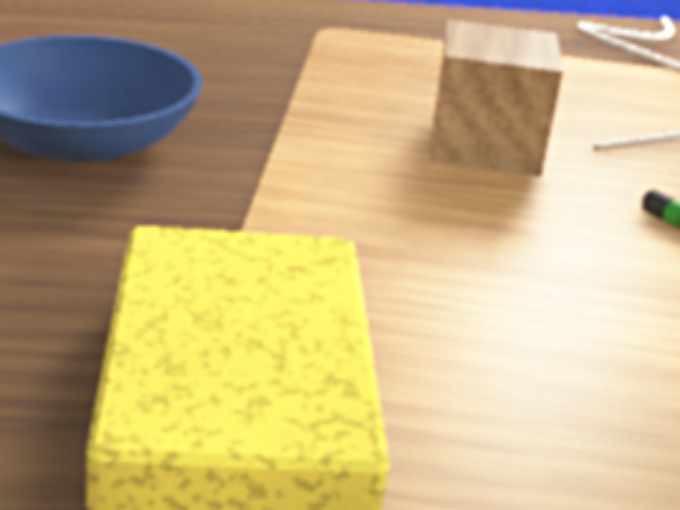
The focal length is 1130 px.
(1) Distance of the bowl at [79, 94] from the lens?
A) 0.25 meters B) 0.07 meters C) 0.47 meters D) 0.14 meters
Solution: C)
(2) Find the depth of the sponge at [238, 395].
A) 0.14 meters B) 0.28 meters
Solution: B)
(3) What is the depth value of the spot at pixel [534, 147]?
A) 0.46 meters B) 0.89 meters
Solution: A)
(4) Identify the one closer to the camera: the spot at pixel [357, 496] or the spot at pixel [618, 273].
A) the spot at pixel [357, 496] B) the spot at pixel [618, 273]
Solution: A)
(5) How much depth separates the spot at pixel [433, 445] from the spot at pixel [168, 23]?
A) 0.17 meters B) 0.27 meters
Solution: B)
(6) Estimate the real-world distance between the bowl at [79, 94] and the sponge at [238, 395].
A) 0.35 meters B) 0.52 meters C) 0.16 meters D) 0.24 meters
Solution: D)
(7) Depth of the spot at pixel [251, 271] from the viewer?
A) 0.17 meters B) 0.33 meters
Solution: B)
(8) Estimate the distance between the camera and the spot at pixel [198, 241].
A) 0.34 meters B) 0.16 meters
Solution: A)
